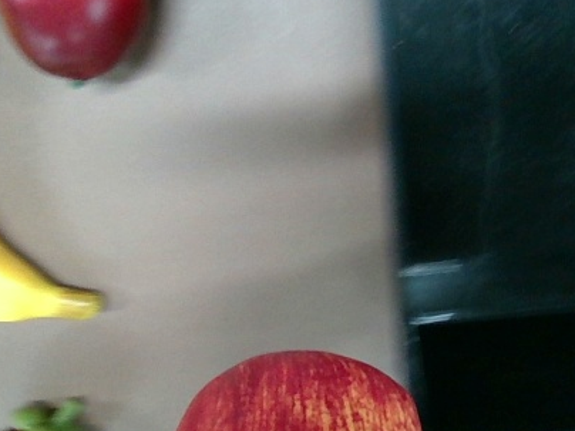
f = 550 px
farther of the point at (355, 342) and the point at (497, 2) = the point at (355, 342)
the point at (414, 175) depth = 29.9 cm
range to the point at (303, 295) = 32.9 cm
